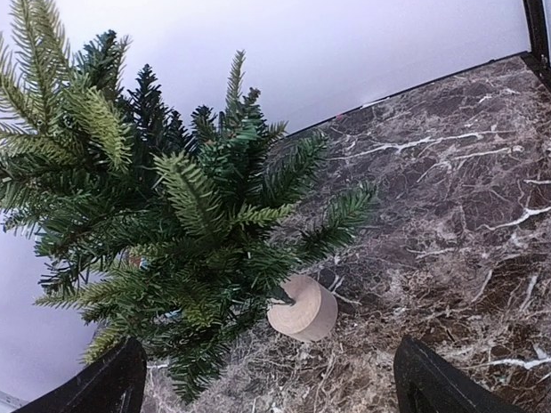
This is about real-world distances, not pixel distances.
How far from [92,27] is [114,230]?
63.1 cm

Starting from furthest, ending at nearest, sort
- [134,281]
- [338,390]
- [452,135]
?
[452,135] > [338,390] > [134,281]

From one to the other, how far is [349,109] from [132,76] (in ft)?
1.672

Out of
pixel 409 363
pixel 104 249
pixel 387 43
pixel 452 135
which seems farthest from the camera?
pixel 387 43

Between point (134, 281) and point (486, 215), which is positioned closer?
point (134, 281)

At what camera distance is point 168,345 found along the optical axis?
7.82 inches

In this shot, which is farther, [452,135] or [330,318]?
[452,135]

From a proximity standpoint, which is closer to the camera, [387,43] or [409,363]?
[409,363]

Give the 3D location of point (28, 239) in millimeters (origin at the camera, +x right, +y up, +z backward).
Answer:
(-692, -95, -659)

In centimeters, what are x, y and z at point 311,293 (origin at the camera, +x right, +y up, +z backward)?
(4.2, -10.2, -34.7)

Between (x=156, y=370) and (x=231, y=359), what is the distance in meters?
0.191

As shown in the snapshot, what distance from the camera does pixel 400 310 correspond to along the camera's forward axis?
317 mm

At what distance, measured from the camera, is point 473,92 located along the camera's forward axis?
1.374ft

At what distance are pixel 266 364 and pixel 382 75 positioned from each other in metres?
0.550

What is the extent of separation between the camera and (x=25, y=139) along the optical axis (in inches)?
4.81

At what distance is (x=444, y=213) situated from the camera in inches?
13.76

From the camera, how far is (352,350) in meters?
0.322

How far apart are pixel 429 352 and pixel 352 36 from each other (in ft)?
1.825

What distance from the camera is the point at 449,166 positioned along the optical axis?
38.1cm

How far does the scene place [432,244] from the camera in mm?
338

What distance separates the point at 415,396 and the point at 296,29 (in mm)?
574

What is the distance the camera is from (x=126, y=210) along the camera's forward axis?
0.566 ft

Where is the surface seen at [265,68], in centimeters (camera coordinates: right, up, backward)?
(-1.9, 28.0, -57.9)
